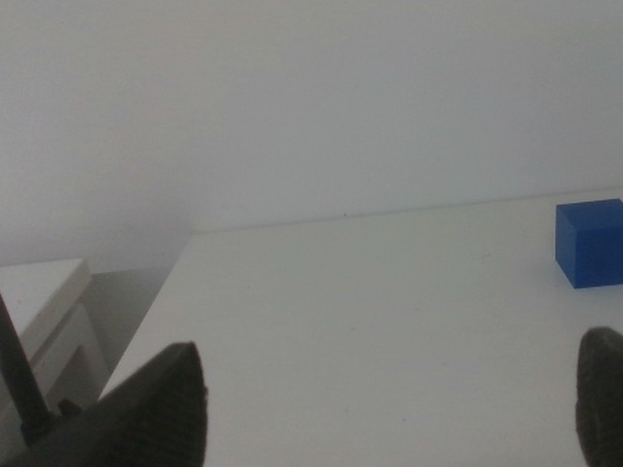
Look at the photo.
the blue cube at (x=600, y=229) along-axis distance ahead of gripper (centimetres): 32.3
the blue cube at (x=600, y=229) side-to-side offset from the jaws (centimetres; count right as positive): 16.3
